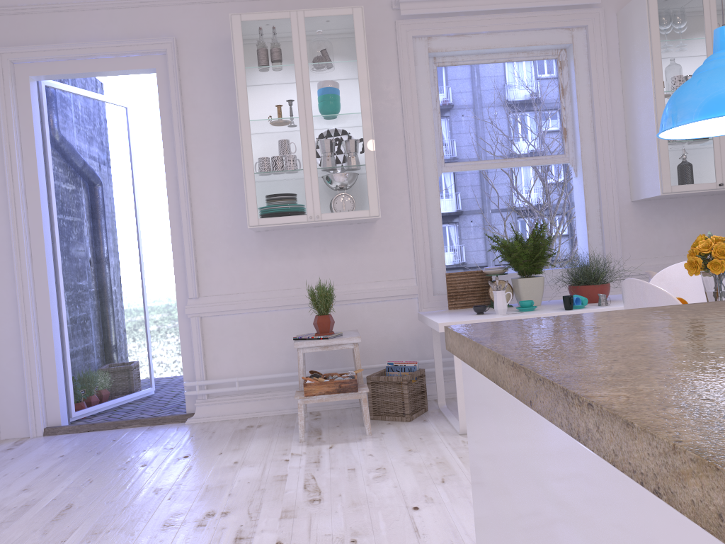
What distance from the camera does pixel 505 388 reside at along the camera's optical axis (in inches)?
31.4

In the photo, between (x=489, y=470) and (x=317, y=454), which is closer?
(x=489, y=470)

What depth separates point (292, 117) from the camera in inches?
151

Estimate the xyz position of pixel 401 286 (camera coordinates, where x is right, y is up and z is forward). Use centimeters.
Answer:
(27, -10, 429)

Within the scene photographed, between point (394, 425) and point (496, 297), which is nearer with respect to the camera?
point (496, 297)

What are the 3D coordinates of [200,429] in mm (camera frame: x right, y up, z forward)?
(-1024, -997, 3974)

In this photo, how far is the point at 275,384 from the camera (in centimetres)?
419

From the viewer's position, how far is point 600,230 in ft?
14.5

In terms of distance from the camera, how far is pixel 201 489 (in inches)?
113

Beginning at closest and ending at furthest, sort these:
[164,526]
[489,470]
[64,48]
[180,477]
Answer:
1. [489,470]
2. [164,526]
3. [180,477]
4. [64,48]

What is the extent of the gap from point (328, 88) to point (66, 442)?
2746 mm

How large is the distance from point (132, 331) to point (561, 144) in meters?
3.59

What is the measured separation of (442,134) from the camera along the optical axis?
4.45 metres

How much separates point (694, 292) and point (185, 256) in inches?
119

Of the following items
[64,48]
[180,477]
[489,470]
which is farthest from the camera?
[64,48]

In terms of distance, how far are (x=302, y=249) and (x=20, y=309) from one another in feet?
6.16

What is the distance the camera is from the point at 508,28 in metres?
4.32

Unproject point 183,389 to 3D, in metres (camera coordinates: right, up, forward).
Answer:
(-1.55, -1.02, 5.41)

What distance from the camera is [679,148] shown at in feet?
13.1

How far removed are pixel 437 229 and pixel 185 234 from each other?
1.71 m

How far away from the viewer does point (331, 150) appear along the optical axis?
386 cm

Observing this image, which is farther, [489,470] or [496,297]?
[496,297]

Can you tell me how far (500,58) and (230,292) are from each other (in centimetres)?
251
